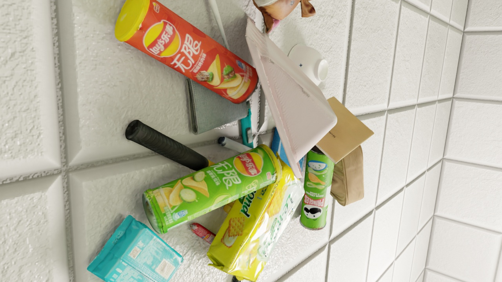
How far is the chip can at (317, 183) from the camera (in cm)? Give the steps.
Edges: (320, 150), (311, 230)
Real size across the line of sight ≈ 20.1 cm
Size in pixels = √((320 − 311)² + (230 − 150)²) = 81 px
Focal length ≈ 360 px
Depth = focal length × real size / size in pixels = 360 × 20.1 / 81 = 89.3 cm
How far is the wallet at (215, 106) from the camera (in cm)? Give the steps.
Edges: (188, 106), (249, 106)
Real size across the line of sight ≈ 10.8 cm
Size in pixels = 249 − 188 = 61 px
Depth = focal length × real size / size in pixels = 360 × 10.8 / 61 = 63.7 cm
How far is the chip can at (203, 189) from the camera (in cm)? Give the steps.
Edges: (147, 216), (276, 156)
Real size across the line of sight ≈ 22.8 cm
Size in pixels = √((276 − 147)² + (216 − 156)²) = 142 px
Depth = focal length × real size / size in pixels = 360 × 22.8 / 142 = 57.8 cm
